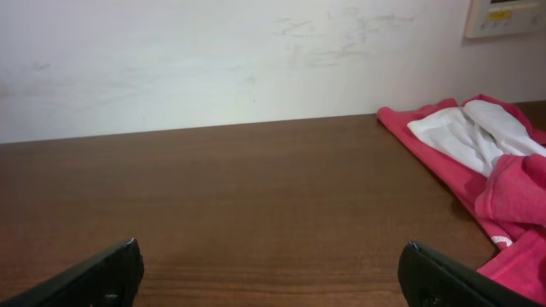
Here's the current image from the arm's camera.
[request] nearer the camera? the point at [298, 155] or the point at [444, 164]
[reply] The point at [444, 164] is closer.
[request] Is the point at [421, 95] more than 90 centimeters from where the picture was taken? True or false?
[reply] false
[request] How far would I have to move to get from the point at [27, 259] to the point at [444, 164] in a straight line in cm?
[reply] Looks like 56.8 centimeters.
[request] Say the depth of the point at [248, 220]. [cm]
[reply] Roughly 36.1 centimeters from the viewpoint.
